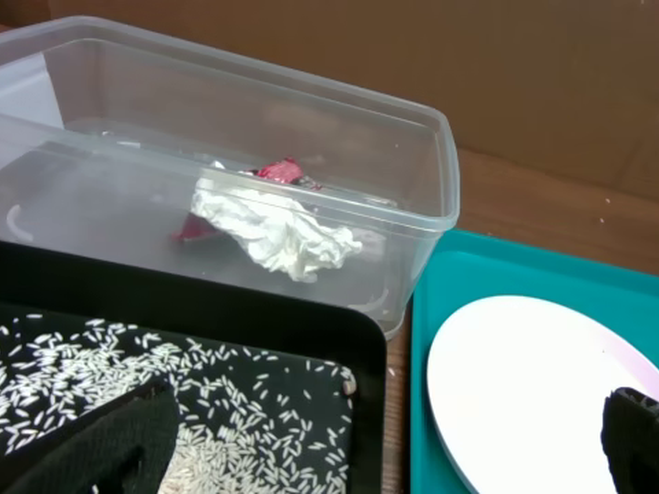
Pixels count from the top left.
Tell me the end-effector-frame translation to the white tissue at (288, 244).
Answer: left by 6.3 cm; down by 4.7 cm; forward by 17.6 cm
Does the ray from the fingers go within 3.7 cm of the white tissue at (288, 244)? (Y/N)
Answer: N
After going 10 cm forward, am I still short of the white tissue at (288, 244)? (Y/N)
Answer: Y
